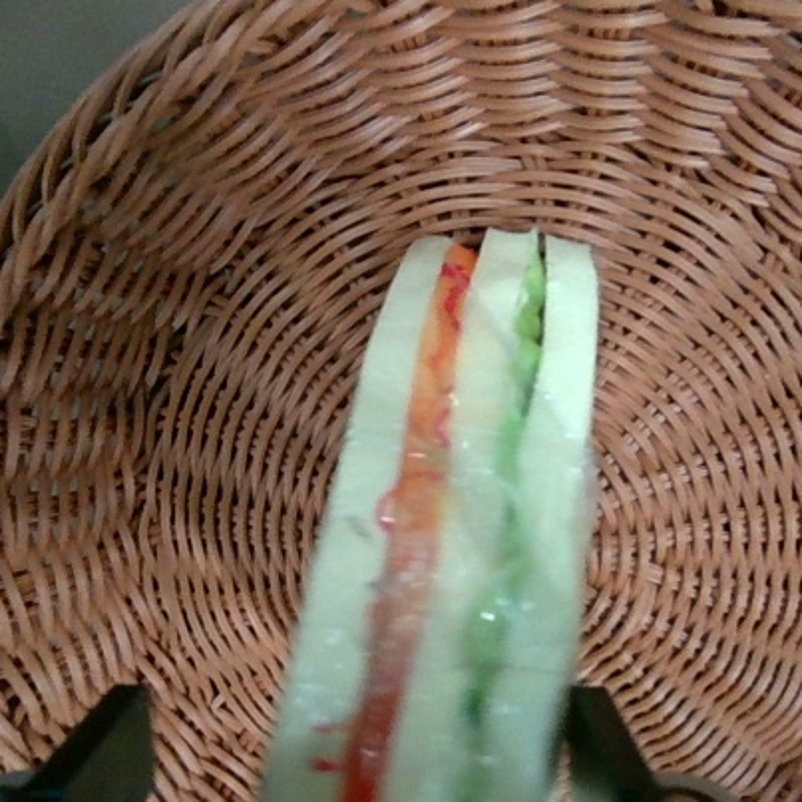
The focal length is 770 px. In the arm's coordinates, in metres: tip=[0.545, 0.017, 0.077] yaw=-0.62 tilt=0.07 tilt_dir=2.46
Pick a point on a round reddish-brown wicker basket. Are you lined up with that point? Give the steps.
Round reddish-brown wicker basket: at (142, 367)
Spot straight below the gripper: (366, 703)
Error right in the image ≈ -0.071 m
Error up in the image ≈ 0.068 m
Image right, in the arm's axes = (cos(yaw), sin(yaw)) = (cos(-0.62), sin(-0.62)) = (0.814, -0.581)
Image up, in the arm's axes = (-sin(yaw), cos(yaw)) = (0.581, 0.814)
Move = error right · image right + error up · image up = -0.071 · (0.814, -0.581) + 0.068 · (0.581, 0.814) = (-0.018, 0.097) m
New position = tip + move = (0.545, 0.017) + (-0.018, 0.097) = (0.527, 0.114) m
Length of the move = √((-0.018)² + 0.097²) = 0.099 m
Lined up (within 0.02 m)? 0.099 ≥ 0.02, so no
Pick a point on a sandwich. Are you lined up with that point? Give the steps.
Sandwich: at (448, 627)
Spot straight below the gripper: (366, 703)
Error right in the image ≈ 0.017 m
Error up in the image ≈ 0.016 m
Image right, in the arm's axes = (cos(yaw), sin(yaw)) = (cos(-0.62), sin(-0.62)) = (0.814, -0.581)
Image up, in the arm's axes = (-sin(yaw), cos(yaw)) = (0.581, 0.814)
Move = error right · image right + error up · image up = 0.017 · (0.814, -0.581) + 0.016 · (0.581, 0.814) = (0.023, 0.003) m
New position = tip + move = (0.545, 0.017) + (0.023, 0.003) = (0.568, 0.020) m
Length of the move = √(0.023² + 0.003²) = 0.023 m
Lined up (within 0.02 m)? 0.023 ≥ 0.02, so no
